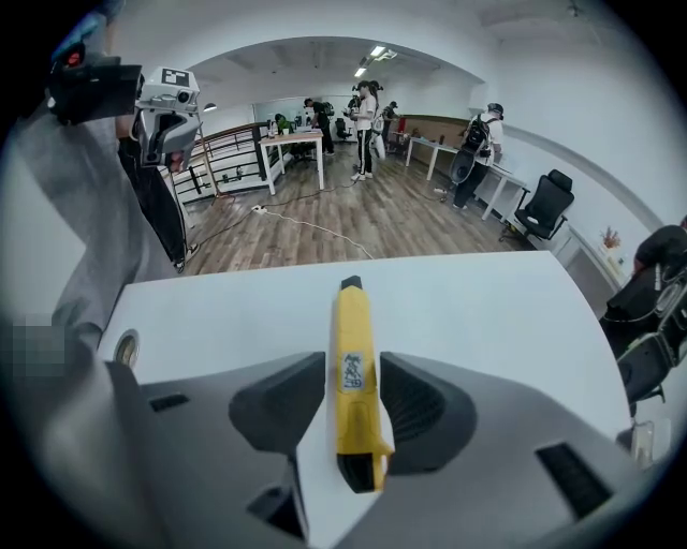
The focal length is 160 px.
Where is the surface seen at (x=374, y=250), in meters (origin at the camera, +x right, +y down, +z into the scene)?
(0.211, -0.186, 1.347)

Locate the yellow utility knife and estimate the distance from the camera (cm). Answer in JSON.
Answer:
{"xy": [351, 365], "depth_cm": 10.5}

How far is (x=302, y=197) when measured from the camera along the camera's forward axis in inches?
76.60

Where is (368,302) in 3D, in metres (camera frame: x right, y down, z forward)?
(0.016, 0.025, 0.130)

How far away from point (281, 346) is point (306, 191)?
93.14 inches

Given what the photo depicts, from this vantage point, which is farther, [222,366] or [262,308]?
[262,308]

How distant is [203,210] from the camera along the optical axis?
70.35 inches

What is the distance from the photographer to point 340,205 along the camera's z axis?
6.048 feet

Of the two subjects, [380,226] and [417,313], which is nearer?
[417,313]

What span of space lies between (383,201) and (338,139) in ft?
14.253

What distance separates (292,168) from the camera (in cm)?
287.1

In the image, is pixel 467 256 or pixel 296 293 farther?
pixel 467 256

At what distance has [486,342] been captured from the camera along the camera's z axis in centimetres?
12.5

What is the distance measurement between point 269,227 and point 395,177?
2.443 meters

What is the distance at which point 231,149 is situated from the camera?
1.796 meters

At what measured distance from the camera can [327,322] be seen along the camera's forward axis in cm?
13.6

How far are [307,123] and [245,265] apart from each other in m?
4.227

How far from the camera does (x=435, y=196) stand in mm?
2258
